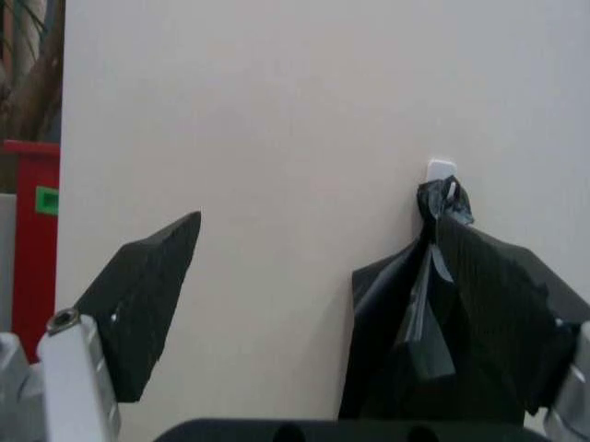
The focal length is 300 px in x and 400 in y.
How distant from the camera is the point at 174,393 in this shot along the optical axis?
486 millimetres

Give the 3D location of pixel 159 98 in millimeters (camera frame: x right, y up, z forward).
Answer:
(-202, 142, 449)

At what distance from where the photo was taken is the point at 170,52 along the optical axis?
445mm

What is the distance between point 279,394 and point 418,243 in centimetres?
29.3

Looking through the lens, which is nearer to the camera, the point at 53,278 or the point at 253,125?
the point at 253,125

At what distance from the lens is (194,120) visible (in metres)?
0.456

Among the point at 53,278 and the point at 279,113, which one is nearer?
the point at 279,113

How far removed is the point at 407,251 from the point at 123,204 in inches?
17.57

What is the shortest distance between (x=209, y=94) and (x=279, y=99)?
4.21 inches

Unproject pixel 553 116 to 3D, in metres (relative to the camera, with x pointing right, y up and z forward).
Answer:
(0.439, 0.136, 0.503)

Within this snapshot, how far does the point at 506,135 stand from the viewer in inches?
19.69

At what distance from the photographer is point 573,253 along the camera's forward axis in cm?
52.4

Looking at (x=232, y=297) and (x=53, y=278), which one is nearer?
(x=232, y=297)

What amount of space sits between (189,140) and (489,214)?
1.646 ft

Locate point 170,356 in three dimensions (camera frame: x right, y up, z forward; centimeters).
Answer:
(-20.0, -16.2, 48.1)

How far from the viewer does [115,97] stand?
44.3 centimetres

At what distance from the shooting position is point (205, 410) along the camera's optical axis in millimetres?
492

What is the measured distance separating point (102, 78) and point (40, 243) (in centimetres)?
31.2

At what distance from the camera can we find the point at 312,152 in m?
0.475

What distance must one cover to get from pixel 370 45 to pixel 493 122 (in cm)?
23.1

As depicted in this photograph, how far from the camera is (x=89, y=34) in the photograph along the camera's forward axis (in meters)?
0.433
